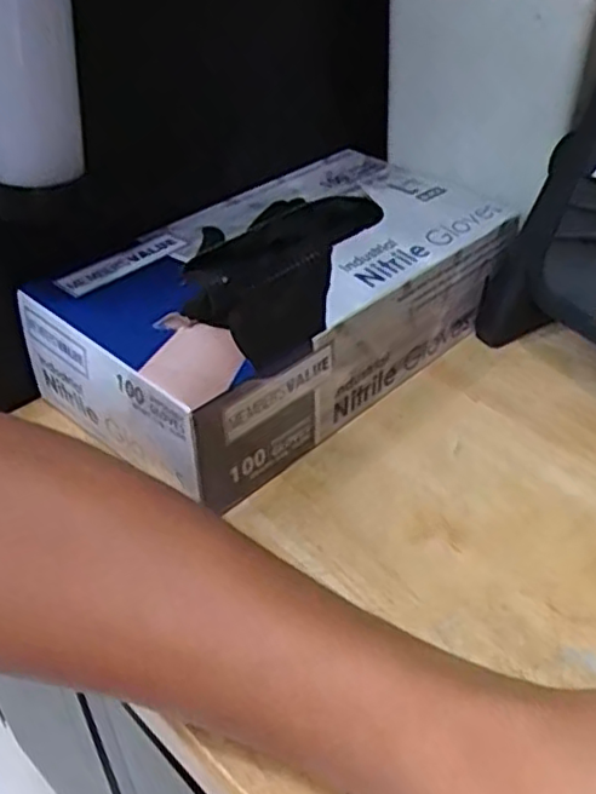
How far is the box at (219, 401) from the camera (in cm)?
37.9
